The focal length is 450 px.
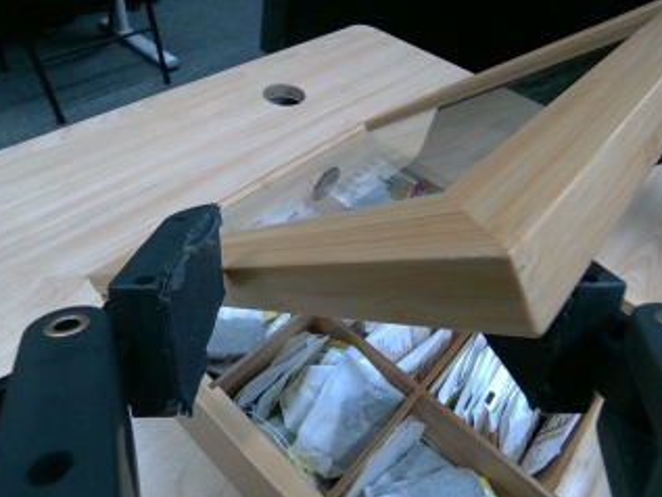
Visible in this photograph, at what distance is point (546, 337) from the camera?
82 millimetres

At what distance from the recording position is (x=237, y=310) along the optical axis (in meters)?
0.25

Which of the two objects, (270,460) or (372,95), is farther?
(372,95)

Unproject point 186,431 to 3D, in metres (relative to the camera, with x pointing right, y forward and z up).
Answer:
(-0.083, 0.257, -0.105)

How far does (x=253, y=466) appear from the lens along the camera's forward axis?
0.611ft

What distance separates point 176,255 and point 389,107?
49.3 centimetres

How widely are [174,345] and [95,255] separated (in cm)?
29.9

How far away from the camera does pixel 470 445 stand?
0.682 ft

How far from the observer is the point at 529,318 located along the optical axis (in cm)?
6.9

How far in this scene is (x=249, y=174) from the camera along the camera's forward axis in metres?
0.42

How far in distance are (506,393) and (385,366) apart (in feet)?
0.20

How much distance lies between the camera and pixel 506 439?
21.6 centimetres

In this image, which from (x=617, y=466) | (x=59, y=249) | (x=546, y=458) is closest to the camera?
(x=617, y=466)

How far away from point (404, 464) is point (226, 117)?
1.265 feet

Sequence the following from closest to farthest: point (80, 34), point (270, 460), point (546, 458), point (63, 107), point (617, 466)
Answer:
point (617, 466) → point (270, 460) → point (546, 458) → point (63, 107) → point (80, 34)

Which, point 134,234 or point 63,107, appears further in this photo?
point 63,107

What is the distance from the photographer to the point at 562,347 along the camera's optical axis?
79 mm

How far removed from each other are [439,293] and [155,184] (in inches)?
14.55

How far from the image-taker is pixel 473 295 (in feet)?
0.24

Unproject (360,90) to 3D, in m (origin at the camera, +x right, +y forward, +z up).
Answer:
(0.035, 0.554, 0.192)

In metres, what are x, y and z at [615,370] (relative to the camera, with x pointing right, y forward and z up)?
(0.045, 0.074, -0.020)

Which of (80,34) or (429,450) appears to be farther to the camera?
(80,34)
